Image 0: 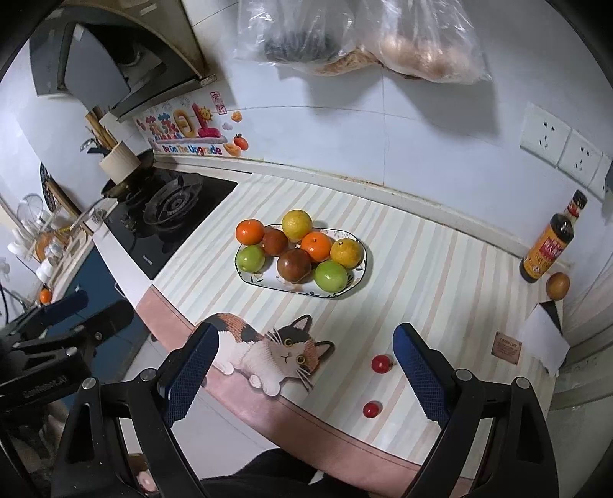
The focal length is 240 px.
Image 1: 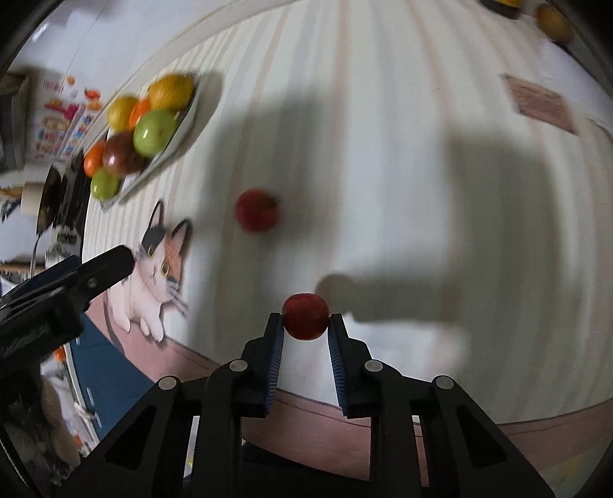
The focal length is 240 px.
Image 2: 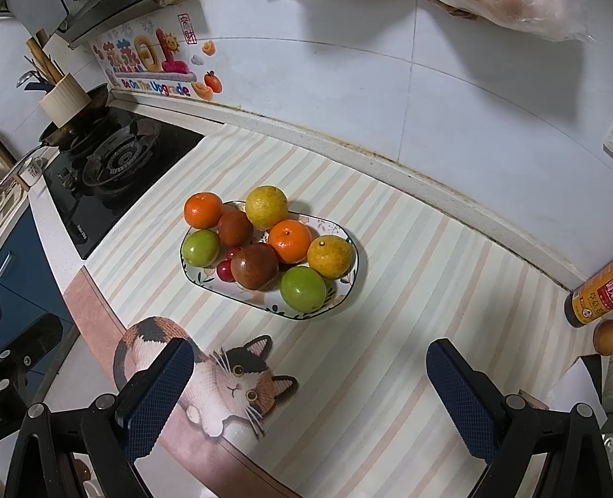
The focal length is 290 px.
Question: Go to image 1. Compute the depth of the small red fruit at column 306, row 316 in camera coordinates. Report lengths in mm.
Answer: The small red fruit at column 306, row 316 appears at a camera distance of 112 millimetres.

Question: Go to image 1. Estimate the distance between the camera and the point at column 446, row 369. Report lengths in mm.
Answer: The distance between the lens and the point at column 446, row 369 is 119 millimetres.

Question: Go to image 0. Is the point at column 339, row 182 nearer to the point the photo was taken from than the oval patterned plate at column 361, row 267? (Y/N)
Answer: N

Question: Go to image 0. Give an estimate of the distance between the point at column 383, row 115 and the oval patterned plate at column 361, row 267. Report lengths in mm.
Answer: As the crow flies, the point at column 383, row 115 to the oval patterned plate at column 361, row 267 is 299 millimetres.

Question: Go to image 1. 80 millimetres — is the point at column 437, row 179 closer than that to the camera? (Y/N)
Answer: N

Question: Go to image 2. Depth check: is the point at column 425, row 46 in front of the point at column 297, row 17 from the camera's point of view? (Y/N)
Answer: Y

